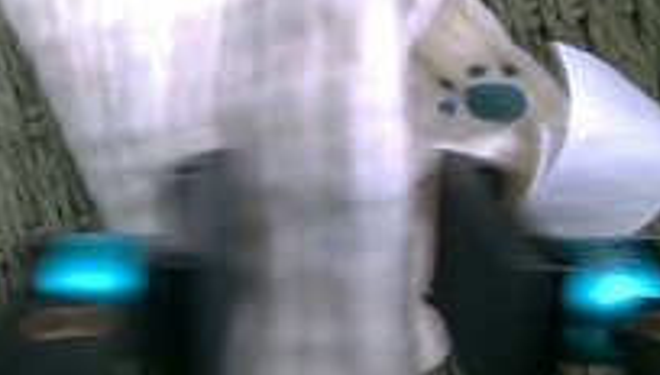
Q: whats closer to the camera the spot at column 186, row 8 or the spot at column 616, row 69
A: spot at column 186, row 8
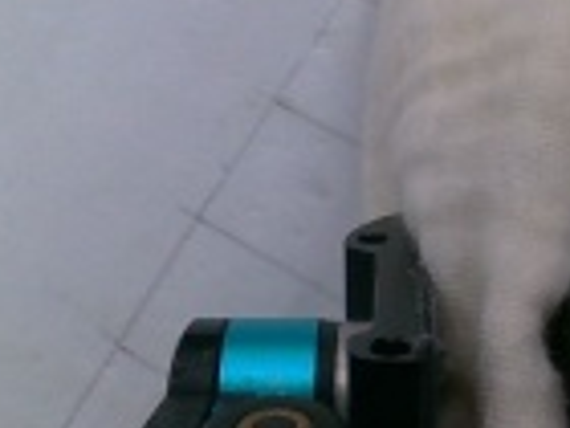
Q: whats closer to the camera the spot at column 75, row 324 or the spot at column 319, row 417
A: spot at column 319, row 417
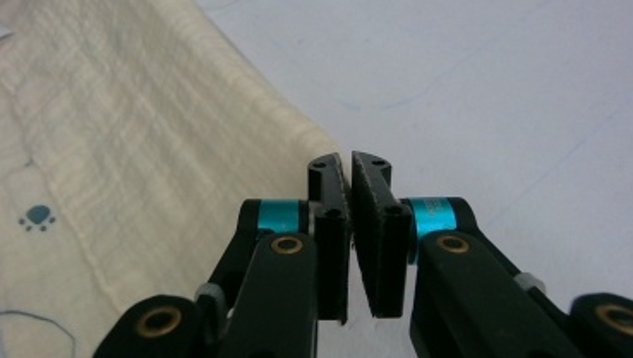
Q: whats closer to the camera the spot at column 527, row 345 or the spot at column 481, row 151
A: spot at column 527, row 345
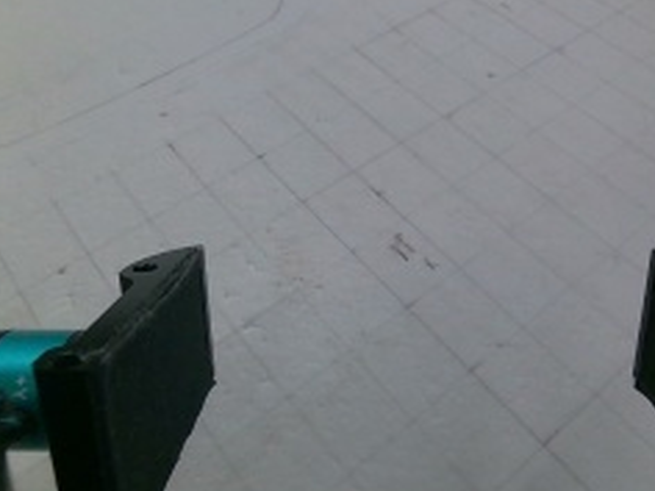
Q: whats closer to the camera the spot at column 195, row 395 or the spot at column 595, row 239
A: spot at column 195, row 395
